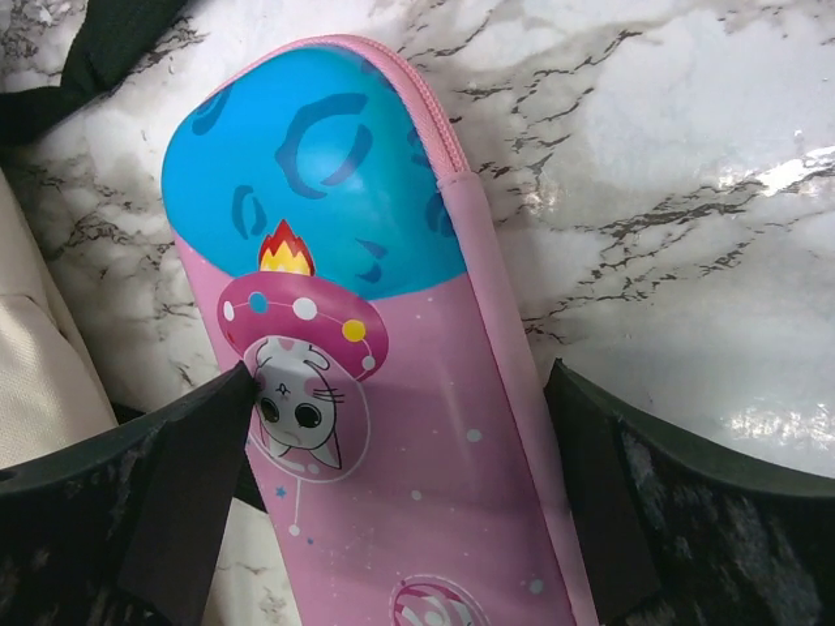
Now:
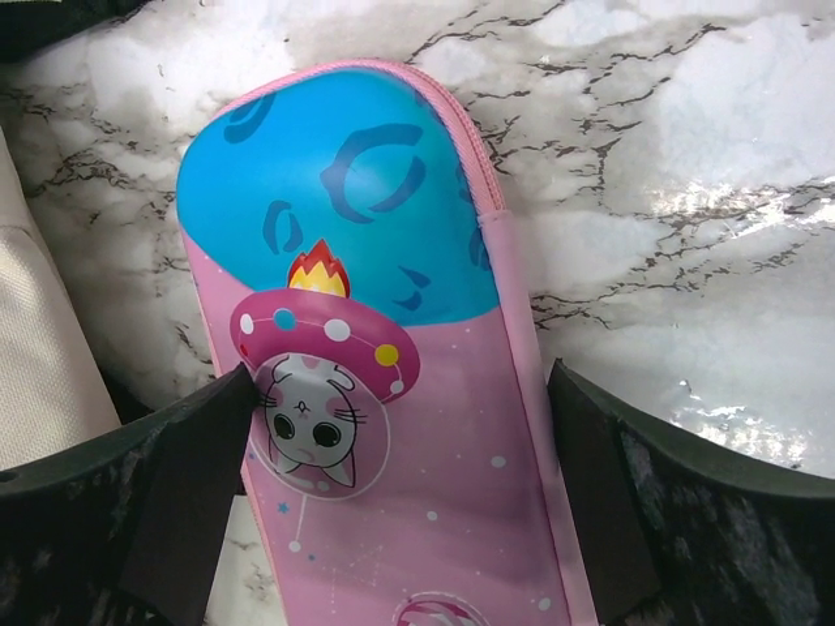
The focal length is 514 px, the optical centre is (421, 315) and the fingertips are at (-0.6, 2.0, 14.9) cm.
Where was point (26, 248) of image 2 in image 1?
[27, 311]
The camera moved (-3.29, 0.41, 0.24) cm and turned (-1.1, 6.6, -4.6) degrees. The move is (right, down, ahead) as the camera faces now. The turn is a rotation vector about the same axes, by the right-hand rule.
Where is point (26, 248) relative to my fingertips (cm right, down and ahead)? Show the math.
Same point in image 1: (27, 311)
Lens distortion: small
Corrected for the turn = (27, 311) rotated by (1.1, -6.6, 4.6) degrees = (-75, 263)
Parallax in x = -75 - 26 = -101 px
Pixels from centre = -75 - 421 = -496 px
Depth = (focal length · move right - pixels from centre · move ahead) / parallax = (514 · (-3.29) - (-496) · 0.24) / (-101) = (-1691.06 - (-119.04)) / (-101) = -1572.02 / (-101) = 15.6 cm
Right of the camera ≈ -12.2 cm
Down from the camera ≈ -2.1 cm
From the fingertips = (right, down, depth) - fingertips = (-12.2, -2.1, 15.6) - (-0.6, 2.0, 14.9) = (-11.6, -4.1, 0.7) cm
Between the fingers? no
